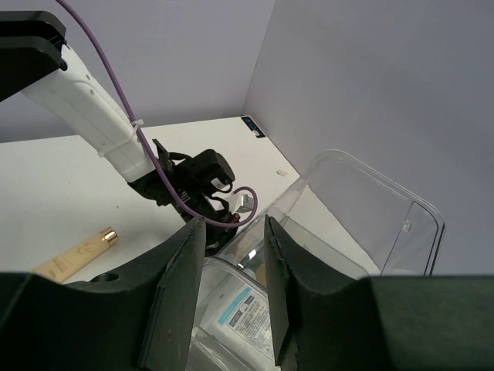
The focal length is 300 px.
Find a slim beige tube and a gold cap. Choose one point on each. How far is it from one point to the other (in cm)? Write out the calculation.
Slim beige tube: pixel (64, 266), depth ≈ 50.8 cm
Gold cap: pixel (110, 236), depth ≈ 55.8 cm
Difference across the image ≈ 7.2 cm
Depth difference = 55.8 − 50.8 = 5.0 cm
Distance = √(difference across the image² + depth difference²) = √(7.2² + 5.0²) = 8.8 cm
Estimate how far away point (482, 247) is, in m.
0.53
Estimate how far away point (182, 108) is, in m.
0.91
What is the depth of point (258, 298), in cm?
40.5
